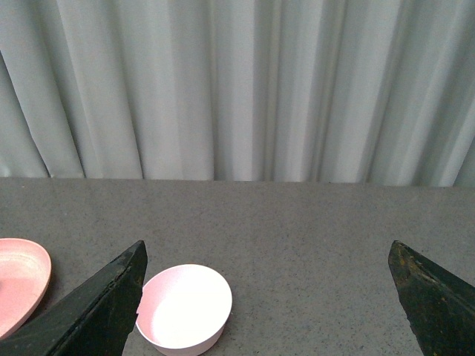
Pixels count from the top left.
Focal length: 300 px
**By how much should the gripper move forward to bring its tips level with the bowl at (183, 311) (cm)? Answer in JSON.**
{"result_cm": 18.8}

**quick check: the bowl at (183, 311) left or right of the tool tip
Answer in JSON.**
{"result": "left"}

